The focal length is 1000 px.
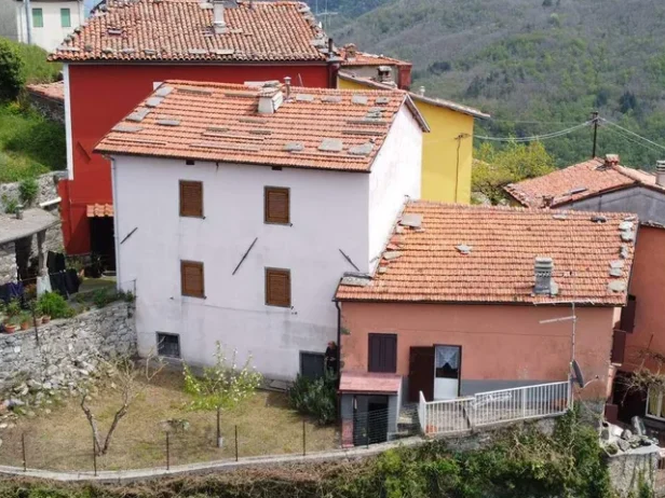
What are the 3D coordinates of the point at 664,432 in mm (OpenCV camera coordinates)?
(8562, 4747, 25668)

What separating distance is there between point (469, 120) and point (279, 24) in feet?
22.8

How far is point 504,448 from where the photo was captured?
70.5ft

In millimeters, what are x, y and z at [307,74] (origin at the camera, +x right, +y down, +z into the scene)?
(-781, -5381, 30909)

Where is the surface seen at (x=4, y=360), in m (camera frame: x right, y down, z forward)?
(-7.64, 2.61, 23.48)

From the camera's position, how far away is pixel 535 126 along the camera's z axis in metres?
69.9

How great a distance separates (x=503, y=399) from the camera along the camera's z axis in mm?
22374

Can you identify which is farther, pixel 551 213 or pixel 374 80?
pixel 374 80

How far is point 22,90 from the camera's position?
116ft

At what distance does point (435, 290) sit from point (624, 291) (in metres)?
4.16

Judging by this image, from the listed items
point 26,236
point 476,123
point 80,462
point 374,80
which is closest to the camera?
point 80,462

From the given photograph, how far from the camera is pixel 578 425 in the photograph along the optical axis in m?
21.9

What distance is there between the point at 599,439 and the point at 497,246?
5.08 m

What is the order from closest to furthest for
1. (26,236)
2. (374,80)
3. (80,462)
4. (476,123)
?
(80,462) → (26,236) → (374,80) → (476,123)

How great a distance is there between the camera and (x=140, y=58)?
29508 mm

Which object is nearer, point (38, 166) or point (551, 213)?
point (551, 213)

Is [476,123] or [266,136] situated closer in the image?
[266,136]

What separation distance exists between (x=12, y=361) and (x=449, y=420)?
10267mm

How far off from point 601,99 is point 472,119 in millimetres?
46838

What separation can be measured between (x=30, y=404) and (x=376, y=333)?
8276mm

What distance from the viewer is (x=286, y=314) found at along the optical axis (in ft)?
79.9

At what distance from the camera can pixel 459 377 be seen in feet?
75.8

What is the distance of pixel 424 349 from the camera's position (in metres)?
23.0
